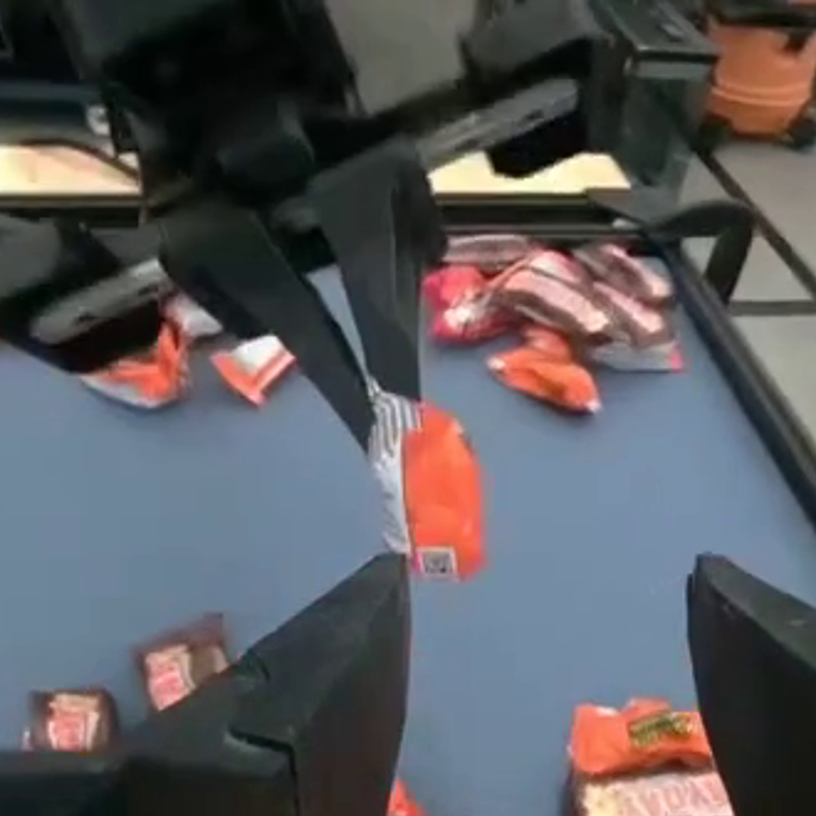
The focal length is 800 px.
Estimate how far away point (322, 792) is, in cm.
6.6
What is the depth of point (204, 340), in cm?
51.7
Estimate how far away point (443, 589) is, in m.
0.405
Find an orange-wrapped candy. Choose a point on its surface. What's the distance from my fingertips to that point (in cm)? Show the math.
Where the fingertips would meet: pixel (557, 586), depth ~ 10.9 cm
Orange-wrapped candy: pixel (641, 738), depth ~ 34.0 cm
Forward = object depth - fingertip depth = 34.0 - 10.9 = 23.1 cm
Right of the fingertips ~ 5.8 cm
Down from the fingertips ~ 10.4 cm
Straight-line distance = sqrt(forward**2 + right**2 + down**2) = sqrt(23.1**2 + 5.8**2 + 10.4**2) = 26.0 cm
